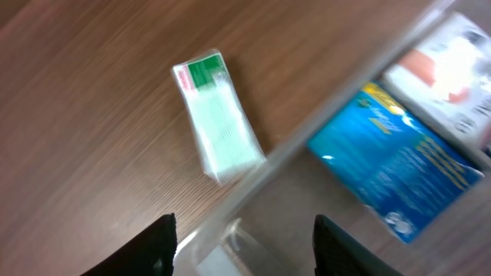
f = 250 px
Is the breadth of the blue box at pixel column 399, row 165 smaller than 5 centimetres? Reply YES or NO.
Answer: NO
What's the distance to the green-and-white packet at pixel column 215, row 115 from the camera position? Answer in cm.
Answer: Approx. 24.3 centimetres
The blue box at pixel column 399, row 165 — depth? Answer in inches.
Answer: Approx. 7.8 inches
